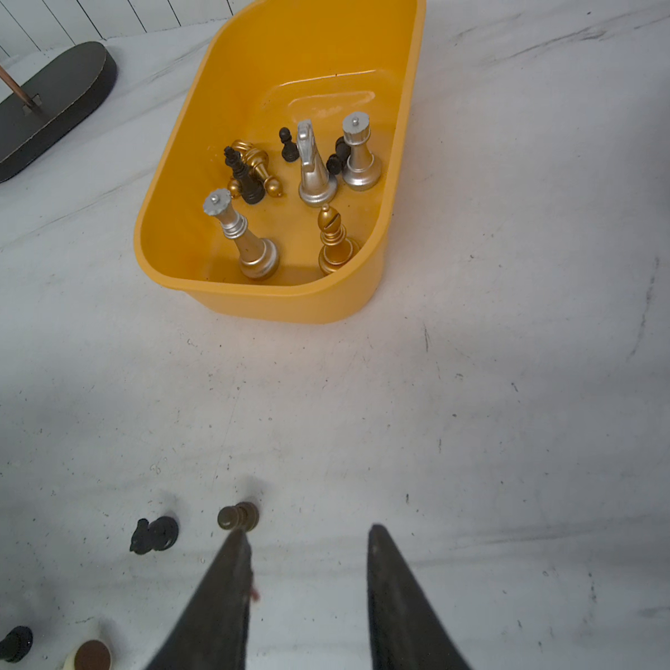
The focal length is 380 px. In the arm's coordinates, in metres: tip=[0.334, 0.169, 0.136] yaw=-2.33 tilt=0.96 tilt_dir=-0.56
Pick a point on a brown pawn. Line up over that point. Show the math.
Brown pawn: at (238, 517)
Spot straight below the gripper: (368, 544)
Error right in the picture ~ -0.066 m
Error up in the picture ~ 0.012 m
Picture right, in the arm's axes = (cos(yaw), sin(yaw)) = (cos(-2.33), sin(-2.33)) = (-0.688, -0.725)
Picture up, in the arm's axes = (-sin(yaw), cos(yaw)) = (0.725, -0.688)
Move = error right * picture right + error up * picture up = -0.066 * (-0.688, -0.725) + 0.012 * (0.725, -0.688) = (0.054, 0.040) m
Target = tip + move = (0.334, 0.169) + (0.054, 0.040) = (0.388, 0.209) m
Distance to move = sqrt(0.054**2 + 0.040**2) = 0.067 m
Lined up before moving (within 0.02 m)? 0.067 >= 0.02, so no
